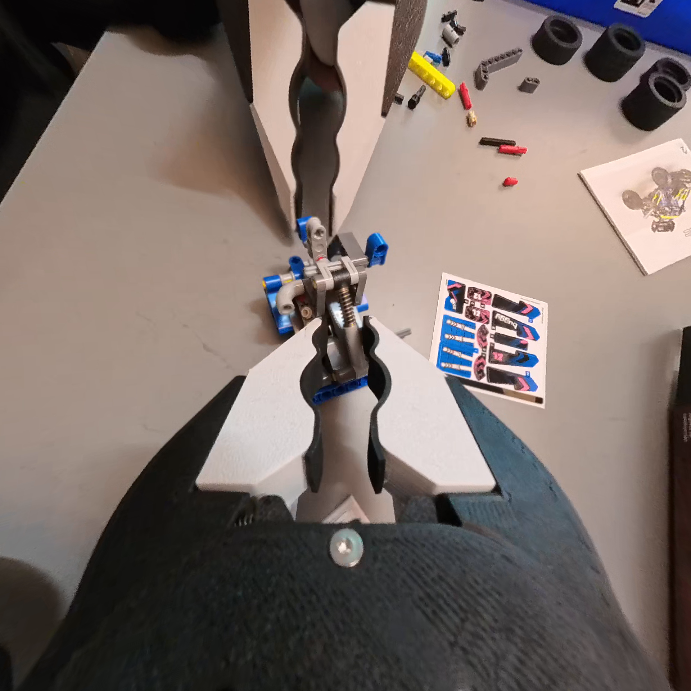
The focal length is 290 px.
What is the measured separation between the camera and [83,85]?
0.196 metres

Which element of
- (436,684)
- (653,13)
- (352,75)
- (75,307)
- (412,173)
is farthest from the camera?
(653,13)

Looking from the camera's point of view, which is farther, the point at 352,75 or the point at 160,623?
the point at 352,75

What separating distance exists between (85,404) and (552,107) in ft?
1.414

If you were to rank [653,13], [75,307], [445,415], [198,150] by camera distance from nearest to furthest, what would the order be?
[445,415] → [75,307] → [198,150] → [653,13]

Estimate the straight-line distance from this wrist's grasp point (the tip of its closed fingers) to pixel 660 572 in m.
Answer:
0.253

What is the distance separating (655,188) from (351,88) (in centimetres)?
30.1

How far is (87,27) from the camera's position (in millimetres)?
216

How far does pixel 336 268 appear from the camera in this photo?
0.434ft

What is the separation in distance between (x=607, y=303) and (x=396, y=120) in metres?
0.221

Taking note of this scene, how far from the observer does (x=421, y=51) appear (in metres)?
0.259

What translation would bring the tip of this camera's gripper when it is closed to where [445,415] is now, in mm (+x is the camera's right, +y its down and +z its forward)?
(28, 34, -73)

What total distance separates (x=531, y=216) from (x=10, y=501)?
37.1 centimetres

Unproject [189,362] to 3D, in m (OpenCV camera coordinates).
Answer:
(-0.090, 0.010, 0.166)

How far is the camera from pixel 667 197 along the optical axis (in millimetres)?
261

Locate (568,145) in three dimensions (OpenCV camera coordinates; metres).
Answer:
(0.200, -0.180, 0.261)

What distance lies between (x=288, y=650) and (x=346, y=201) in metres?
0.182

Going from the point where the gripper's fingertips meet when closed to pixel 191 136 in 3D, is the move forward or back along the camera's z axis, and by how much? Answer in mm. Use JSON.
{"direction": "forward", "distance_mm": 48}

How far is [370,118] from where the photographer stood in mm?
150

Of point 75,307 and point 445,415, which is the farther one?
point 75,307

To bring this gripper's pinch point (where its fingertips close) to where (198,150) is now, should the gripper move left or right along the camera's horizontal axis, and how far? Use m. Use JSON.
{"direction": "left", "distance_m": 0.101}

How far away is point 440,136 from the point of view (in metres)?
0.239

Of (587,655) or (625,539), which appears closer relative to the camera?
(587,655)

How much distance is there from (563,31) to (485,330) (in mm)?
329

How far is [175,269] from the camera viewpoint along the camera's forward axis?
0.582 feet

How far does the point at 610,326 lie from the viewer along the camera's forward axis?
0.221m

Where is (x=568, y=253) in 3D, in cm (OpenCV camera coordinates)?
(17.8, -7.3, 23.2)
